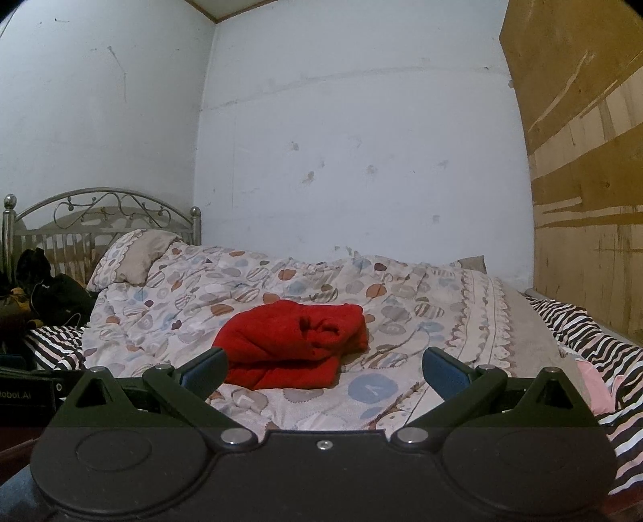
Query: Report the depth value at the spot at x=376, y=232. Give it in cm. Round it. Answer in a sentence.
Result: The spot at x=376, y=232 has a depth from the camera of 176 centimeters.
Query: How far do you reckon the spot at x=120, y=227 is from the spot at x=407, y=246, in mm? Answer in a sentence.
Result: The spot at x=120, y=227 and the spot at x=407, y=246 are 1734 millimeters apart.
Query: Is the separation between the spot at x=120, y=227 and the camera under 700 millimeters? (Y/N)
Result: N.
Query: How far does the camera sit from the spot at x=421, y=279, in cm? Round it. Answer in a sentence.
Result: In camera coordinates, the spot at x=421, y=279 has a depth of 91 centimeters.
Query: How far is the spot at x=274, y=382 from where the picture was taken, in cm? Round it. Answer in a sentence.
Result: Looking through the camera, the spot at x=274, y=382 is about 42 centimeters away.
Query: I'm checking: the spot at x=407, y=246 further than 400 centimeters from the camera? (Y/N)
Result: N.
